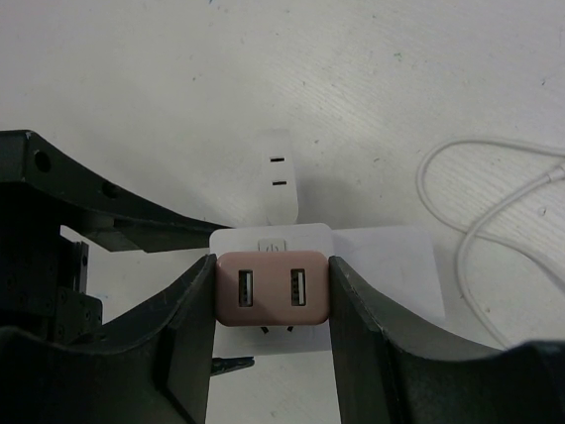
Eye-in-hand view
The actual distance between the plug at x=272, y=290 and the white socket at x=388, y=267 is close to 9 centimetres.
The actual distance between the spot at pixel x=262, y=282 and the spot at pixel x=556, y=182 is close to 19 centimetres.
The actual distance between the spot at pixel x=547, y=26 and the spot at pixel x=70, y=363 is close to 29 centimetres.
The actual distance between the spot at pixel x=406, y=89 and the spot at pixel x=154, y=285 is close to 25 centimetres.
